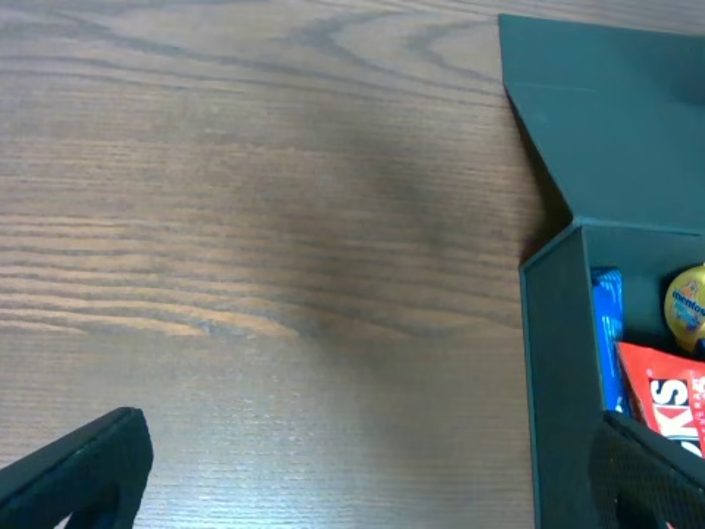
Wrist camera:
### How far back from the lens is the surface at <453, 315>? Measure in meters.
0.329m.

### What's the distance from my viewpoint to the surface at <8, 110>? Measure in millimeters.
The camera is 354mm from the surface at <8, 110>.

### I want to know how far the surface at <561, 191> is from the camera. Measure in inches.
The camera is 11.3in from the surface at <561, 191>.

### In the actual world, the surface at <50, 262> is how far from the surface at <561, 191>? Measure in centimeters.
Somewhere around 33.2cm.

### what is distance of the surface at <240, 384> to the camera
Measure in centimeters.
About 30.4cm.

